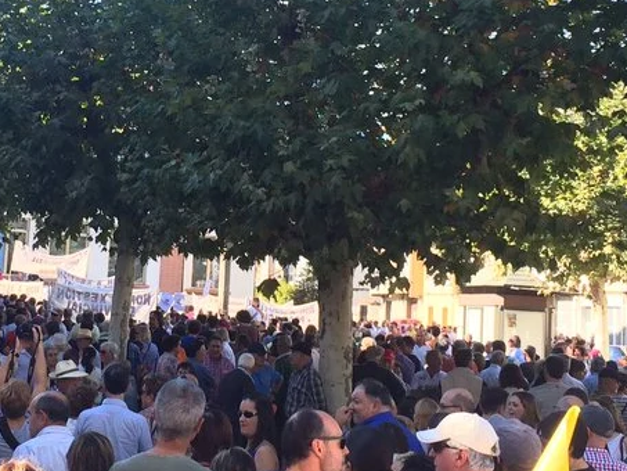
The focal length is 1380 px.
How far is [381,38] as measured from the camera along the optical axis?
40.2 feet

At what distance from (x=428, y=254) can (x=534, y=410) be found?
149 inches

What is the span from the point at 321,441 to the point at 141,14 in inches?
430

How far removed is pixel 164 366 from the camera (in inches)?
541

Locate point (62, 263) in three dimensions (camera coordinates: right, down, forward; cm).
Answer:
(-750, 86, 4112)

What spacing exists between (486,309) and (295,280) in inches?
697

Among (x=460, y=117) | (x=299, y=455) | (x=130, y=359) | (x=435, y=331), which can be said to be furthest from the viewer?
(x=435, y=331)

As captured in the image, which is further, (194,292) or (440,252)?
(194,292)

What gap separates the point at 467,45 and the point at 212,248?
4083 millimetres

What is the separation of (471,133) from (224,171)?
2.29 meters

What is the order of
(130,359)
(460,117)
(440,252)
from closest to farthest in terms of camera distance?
(460,117) < (440,252) < (130,359)

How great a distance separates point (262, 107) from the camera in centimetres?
1285

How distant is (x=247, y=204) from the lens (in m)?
13.2

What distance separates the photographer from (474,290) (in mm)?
28072

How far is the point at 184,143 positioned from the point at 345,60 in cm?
216

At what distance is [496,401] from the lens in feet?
33.8

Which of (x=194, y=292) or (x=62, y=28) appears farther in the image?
(x=194, y=292)

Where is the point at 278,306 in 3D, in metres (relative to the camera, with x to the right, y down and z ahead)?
(-1.11, 2.23, 43.80)

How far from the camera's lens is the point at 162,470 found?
5.70m

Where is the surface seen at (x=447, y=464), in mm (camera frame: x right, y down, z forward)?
(490, 843, 5245)

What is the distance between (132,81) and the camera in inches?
664

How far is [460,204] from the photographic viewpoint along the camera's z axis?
1235cm
